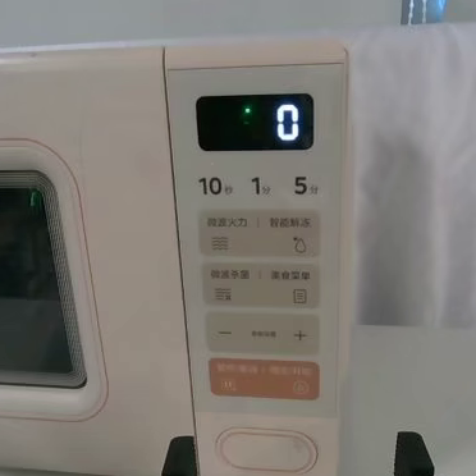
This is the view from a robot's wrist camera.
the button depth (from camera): 283 mm
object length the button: 56 mm
